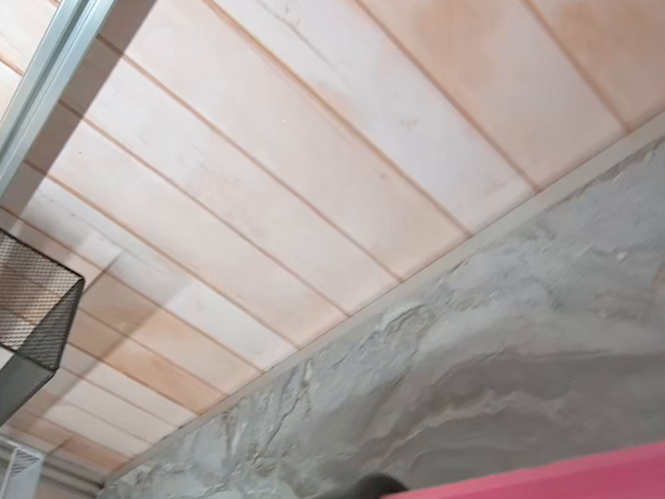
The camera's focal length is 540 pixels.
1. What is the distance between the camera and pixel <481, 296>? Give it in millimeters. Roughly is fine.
around 507 mm
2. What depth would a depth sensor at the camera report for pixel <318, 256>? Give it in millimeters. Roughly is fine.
around 587 mm
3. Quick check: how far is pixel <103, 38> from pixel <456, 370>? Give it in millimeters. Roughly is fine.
around 387 mm
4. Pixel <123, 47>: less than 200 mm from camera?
no
